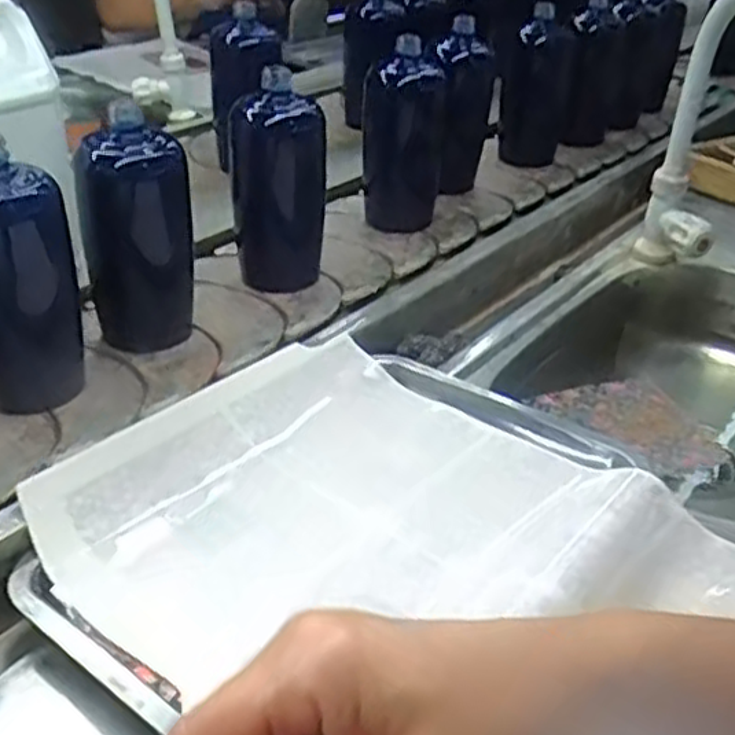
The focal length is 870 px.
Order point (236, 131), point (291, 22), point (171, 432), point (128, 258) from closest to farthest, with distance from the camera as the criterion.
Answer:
point (171, 432)
point (128, 258)
point (236, 131)
point (291, 22)

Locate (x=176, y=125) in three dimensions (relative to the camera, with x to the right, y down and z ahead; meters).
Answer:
(-0.298, -0.378, 1.366)

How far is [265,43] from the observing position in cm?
103.8

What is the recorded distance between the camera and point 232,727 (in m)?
0.211

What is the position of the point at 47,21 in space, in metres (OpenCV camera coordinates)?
(-0.769, -0.831, 2.107)

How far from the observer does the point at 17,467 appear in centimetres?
56.8

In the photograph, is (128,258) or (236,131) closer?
(128,258)

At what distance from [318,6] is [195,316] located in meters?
1.269

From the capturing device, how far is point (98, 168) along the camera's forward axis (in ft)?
2.117

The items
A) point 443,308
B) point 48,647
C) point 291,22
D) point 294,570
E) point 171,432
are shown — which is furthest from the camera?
point 291,22

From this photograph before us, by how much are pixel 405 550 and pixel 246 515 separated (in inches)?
4.14

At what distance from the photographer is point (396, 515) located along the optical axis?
0.566 meters

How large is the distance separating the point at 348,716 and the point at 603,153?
1.107 metres

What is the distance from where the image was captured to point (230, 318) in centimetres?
76.4

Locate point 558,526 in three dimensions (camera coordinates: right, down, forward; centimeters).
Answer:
(11.8, 9.9, 53.4)

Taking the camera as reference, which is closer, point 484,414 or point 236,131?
point 484,414

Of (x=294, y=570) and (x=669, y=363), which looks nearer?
(x=294, y=570)

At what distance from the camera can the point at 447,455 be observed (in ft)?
2.029

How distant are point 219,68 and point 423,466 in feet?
2.185

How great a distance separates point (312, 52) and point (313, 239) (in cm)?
108.6

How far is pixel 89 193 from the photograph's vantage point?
0.663 meters

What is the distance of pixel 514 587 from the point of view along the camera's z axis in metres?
0.482

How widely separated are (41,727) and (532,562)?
27.1 centimetres
